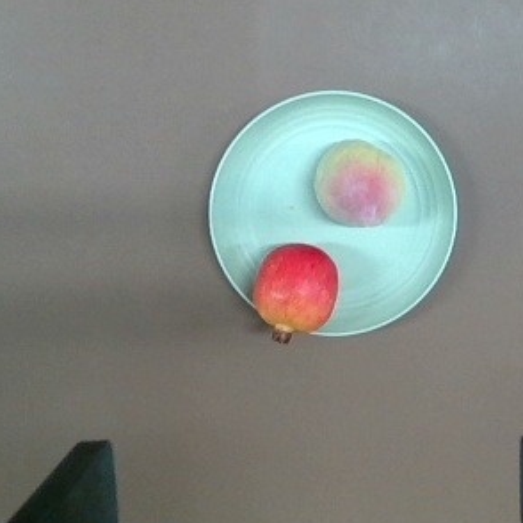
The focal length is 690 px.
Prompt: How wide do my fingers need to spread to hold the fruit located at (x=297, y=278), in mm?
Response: 77

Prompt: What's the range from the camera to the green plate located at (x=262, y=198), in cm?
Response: 64.2

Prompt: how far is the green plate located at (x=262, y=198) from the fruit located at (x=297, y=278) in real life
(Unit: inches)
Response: 3.7

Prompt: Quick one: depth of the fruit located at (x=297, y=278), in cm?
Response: 59.3

